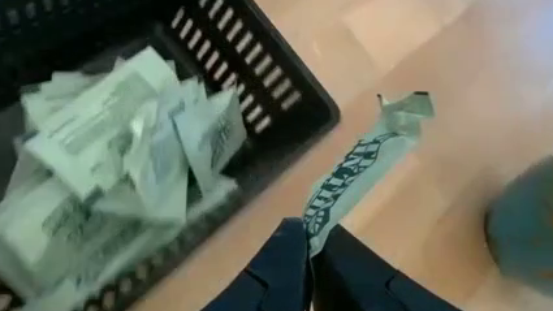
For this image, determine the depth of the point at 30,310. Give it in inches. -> 5.2in
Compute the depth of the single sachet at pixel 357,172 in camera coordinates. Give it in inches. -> 3.9in
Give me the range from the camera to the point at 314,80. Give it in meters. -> 0.187m
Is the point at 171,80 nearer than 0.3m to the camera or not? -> Yes
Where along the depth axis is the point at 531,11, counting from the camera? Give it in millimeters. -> 400mm
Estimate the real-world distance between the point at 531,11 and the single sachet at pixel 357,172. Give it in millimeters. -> 394mm
